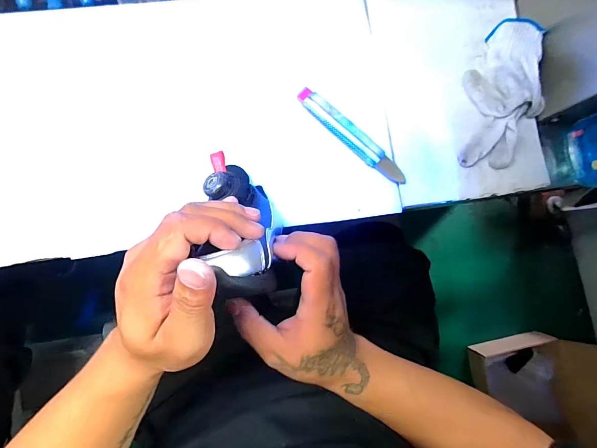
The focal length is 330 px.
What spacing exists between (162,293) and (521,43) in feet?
1.544

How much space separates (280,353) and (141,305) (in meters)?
0.130

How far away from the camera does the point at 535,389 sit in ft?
3.161

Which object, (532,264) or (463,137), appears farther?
(532,264)

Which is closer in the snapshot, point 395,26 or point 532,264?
point 395,26

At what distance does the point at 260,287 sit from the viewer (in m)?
0.240

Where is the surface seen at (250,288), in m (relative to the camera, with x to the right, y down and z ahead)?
(-0.034, 0.046, 0.231)

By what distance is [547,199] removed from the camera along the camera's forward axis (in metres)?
1.095

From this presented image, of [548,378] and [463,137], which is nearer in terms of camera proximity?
[463,137]

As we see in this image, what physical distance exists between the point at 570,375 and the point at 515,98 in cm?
108.8

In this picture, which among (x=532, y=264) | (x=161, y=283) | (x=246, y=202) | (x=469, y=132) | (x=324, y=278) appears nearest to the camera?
(x=161, y=283)

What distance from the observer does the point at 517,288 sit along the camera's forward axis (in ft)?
3.700

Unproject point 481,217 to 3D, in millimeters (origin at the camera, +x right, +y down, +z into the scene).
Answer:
(627, -22, 1117)

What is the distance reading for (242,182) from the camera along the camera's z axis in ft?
0.977

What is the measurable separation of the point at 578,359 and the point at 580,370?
3.1cm

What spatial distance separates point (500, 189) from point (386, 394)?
29.1 centimetres

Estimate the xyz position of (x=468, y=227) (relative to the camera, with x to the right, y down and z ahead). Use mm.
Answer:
(586, 11, 1121)

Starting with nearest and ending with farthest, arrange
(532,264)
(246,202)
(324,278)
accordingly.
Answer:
(324,278) → (246,202) → (532,264)

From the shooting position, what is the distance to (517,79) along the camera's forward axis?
1.292ft

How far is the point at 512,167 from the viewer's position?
0.415 m

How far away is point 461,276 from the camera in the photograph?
3.688 feet

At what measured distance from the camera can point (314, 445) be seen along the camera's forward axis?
0.305 meters

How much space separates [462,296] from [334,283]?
1015mm
